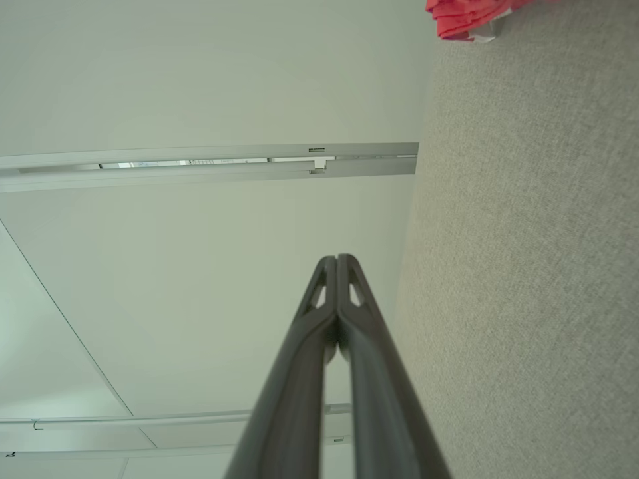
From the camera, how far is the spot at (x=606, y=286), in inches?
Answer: 5.5 in.
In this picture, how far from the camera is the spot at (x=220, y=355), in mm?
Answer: 1044 mm.
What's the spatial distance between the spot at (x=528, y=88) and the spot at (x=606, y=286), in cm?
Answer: 11.7 cm.
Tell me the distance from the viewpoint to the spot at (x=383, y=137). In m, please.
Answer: 0.713 m.
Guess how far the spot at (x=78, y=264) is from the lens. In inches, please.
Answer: 32.2 in.
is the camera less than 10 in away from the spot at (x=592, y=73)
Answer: Yep.
